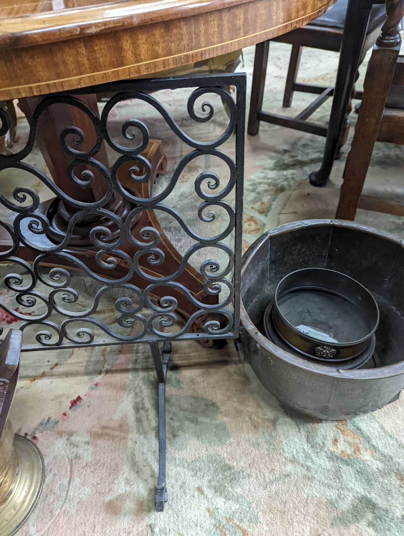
The real width of the metal ring inside bucket seen at (x=324, y=314) is roughly 0.186 metres.
The photo places the metal ring inside bucket seen at (x=324, y=314) at a depth of 0.921 metres.
The range from the camera to the turned chair leg seen at (x=367, y=124) is 0.928 metres.
